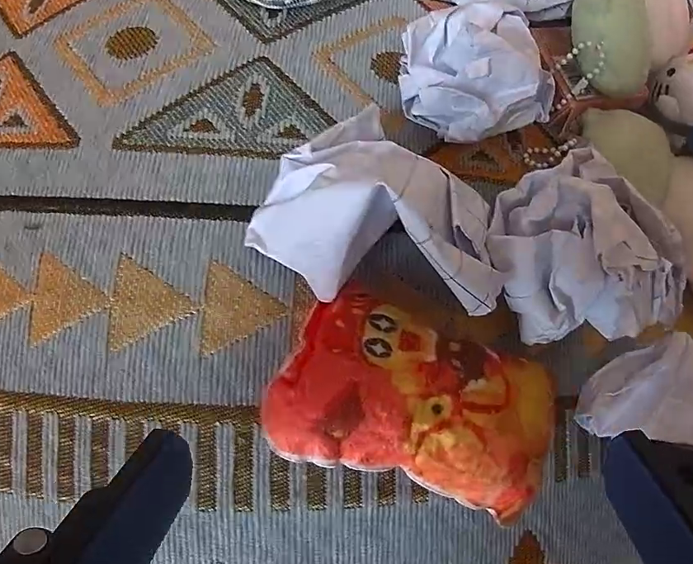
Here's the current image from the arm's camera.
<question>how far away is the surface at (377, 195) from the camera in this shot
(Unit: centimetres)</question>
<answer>13 centimetres.</answer>
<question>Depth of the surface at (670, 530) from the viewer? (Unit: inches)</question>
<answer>3 inches.</answer>
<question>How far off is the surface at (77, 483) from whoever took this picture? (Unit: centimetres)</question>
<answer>12 centimetres.</answer>
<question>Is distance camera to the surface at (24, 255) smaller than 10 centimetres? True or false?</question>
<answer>False.</answer>
